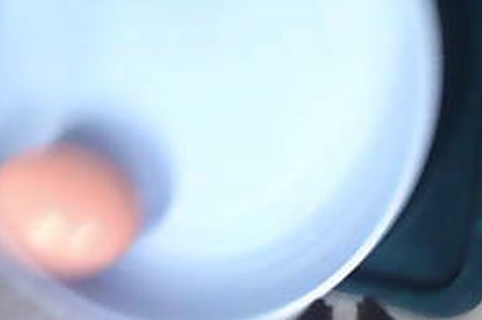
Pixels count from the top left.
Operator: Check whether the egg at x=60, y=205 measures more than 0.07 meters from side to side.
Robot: No.
